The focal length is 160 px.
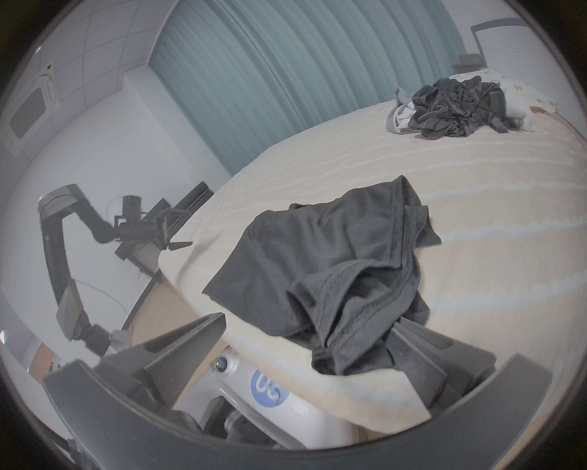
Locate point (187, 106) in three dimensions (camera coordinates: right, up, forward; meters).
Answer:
(-1.587, 1.933, 1.669)

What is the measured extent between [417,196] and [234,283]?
286 millimetres

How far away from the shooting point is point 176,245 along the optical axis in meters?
0.400

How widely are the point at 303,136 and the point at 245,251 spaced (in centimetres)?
106.6

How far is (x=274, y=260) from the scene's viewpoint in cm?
22.0

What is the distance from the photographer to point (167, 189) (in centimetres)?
191.7

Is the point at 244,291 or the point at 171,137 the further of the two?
the point at 171,137

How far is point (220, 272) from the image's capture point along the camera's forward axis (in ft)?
0.929

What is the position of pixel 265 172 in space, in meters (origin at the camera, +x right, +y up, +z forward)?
(-0.134, 0.300, 0.718)

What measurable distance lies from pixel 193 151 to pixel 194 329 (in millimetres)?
2858

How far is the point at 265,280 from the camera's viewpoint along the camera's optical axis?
8.05 inches

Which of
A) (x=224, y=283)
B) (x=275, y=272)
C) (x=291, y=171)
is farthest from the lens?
(x=291, y=171)

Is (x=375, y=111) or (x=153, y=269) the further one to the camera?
(x=153, y=269)

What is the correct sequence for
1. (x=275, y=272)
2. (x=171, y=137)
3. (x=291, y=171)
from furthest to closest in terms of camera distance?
(x=171, y=137) > (x=291, y=171) > (x=275, y=272)

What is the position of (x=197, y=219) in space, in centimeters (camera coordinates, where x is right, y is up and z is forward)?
(-53.3, 9.1, 79.4)

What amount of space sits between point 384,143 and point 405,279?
0.386 metres

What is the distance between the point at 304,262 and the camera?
7.33 inches

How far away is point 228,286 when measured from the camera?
0.785ft

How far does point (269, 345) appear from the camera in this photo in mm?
153

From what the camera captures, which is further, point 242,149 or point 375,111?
point 242,149

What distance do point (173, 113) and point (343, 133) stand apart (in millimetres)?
2781

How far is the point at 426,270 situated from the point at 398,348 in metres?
0.102

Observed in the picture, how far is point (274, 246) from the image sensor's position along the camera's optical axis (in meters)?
0.241
